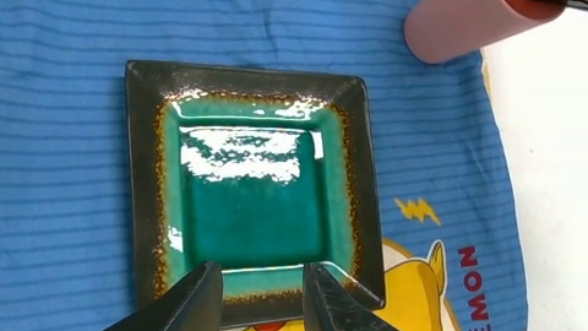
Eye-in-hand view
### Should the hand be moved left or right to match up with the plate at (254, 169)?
left

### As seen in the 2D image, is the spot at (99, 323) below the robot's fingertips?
yes

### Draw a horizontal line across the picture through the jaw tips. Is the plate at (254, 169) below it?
no

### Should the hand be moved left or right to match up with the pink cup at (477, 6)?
right

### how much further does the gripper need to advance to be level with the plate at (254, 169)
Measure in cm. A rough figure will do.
approx. 20 cm

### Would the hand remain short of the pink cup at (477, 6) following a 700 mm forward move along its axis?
no

